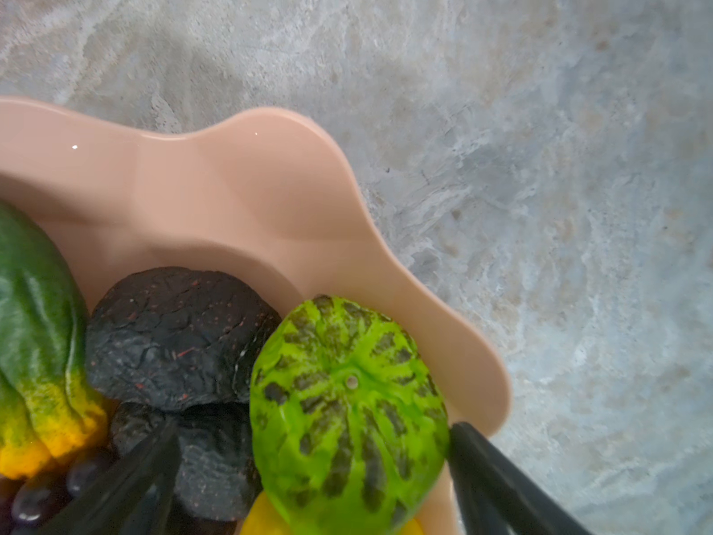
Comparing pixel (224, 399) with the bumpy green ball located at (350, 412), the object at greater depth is pixel (224, 399).
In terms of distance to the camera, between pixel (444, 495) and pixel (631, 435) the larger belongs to pixel (631, 435).
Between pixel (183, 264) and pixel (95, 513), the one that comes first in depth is pixel (95, 513).
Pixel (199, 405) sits 120 mm from the camera.
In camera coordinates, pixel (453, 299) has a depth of 169 mm.
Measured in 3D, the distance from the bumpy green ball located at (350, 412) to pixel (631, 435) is 197 mm.
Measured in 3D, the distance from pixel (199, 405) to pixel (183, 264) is 60 mm.
